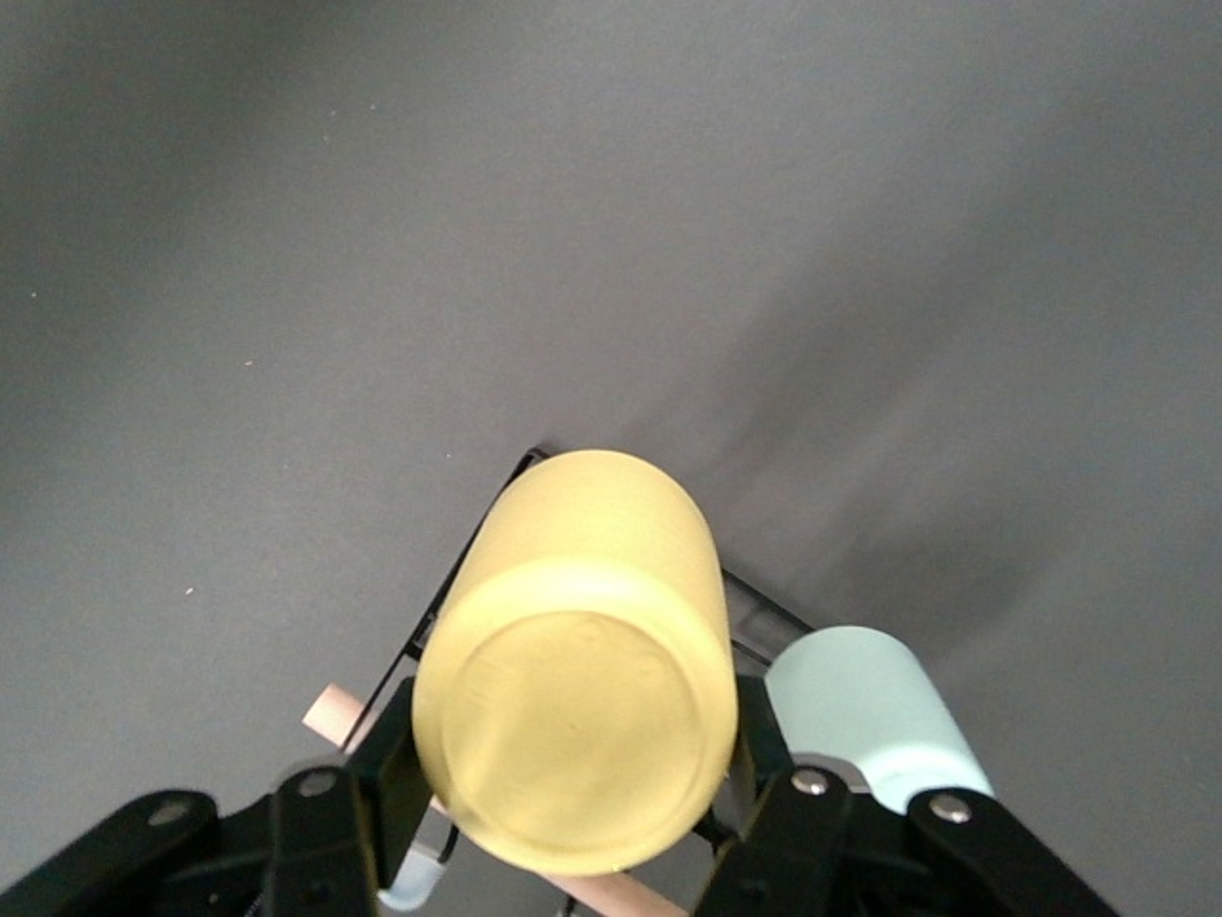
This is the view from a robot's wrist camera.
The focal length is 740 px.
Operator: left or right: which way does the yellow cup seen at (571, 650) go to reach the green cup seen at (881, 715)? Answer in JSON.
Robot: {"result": "right"}
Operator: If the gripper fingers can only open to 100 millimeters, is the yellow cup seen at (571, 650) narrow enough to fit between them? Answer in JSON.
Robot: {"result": true}
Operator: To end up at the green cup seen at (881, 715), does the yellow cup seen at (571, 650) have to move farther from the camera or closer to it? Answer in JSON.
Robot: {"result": "farther"}
